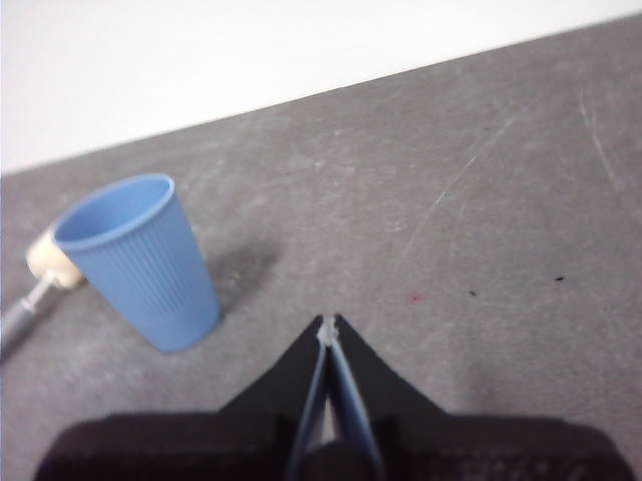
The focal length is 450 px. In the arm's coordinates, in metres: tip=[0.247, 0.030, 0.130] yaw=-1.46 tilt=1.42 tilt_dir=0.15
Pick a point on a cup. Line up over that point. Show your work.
Cup: at (140, 261)
Where the gripper would land: below the image
Gap right in the image ≈ -0.119 m
Gap up in the image ≈ 0.120 m
Image right, in the arm's axes = (cos(yaw), sin(yaw)) = (cos(-1.46), sin(-1.46)) = (0.111, -0.994)
Image up, in the arm's axes = (-sin(yaw), cos(yaw)) = (0.994, 0.111)
Move = gap right × image right + gap up × image up = -0.119 × (0.111, -0.994) + 0.120 × (0.994, 0.111) = (0.106, 0.132) m
New position = tip + move = (0.247, 0.030) + (0.106, 0.132) = (0.353, 0.162) m
Distance to move = √(0.106² + 0.132²) = 0.169 m
Lined up before the move (within 0.02 m)? 0.169 ≥ 0.02, so no
